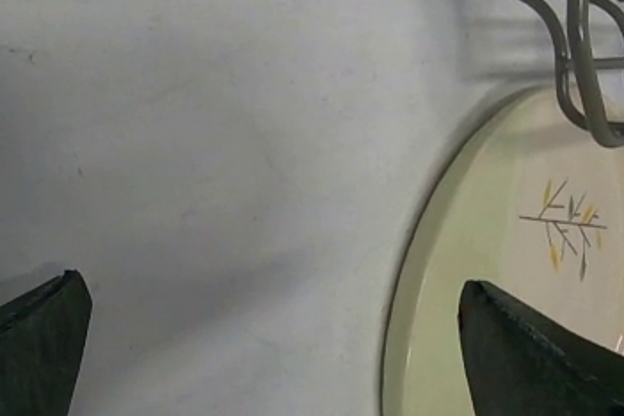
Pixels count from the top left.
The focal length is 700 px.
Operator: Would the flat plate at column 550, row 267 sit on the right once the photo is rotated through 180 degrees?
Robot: no
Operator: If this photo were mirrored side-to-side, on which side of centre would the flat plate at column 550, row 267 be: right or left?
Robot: left
